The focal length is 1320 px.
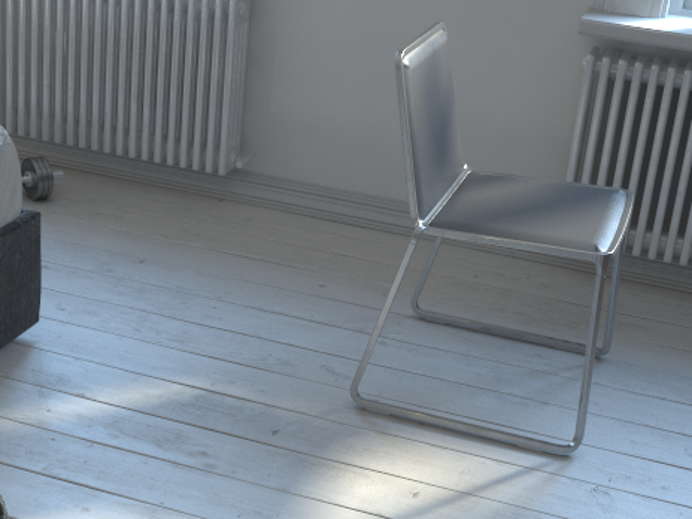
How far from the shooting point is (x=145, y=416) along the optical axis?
2.84m

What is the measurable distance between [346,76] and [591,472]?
1.61 meters

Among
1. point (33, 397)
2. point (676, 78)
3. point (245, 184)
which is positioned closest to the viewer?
point (33, 397)

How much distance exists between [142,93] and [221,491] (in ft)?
5.93

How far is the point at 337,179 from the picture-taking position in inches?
161

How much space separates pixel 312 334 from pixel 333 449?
0.56 meters

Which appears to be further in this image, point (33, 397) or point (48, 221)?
point (48, 221)

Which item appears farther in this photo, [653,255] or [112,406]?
[653,255]

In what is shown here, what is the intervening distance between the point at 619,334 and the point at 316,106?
1.17m

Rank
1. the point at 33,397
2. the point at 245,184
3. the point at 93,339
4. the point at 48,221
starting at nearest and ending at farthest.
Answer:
the point at 33,397 → the point at 93,339 → the point at 48,221 → the point at 245,184

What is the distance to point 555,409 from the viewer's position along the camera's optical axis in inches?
121

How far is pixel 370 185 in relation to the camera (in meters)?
4.06

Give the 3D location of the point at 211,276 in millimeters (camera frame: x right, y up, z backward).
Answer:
(-367, -46, -3581)

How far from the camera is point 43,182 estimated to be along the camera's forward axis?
3.95 meters

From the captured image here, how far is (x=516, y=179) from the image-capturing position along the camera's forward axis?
3165 mm

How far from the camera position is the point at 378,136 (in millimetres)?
4002

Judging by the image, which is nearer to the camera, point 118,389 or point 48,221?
point 118,389

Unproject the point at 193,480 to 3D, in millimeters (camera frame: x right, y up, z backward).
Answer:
(-304, -440, -2624)

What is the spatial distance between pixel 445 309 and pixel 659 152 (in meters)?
0.73

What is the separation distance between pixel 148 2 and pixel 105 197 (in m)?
0.61

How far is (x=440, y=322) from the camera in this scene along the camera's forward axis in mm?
3448

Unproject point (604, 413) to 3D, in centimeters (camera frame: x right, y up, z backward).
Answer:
(60, -36, -307)

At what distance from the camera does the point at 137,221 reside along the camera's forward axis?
3909 millimetres
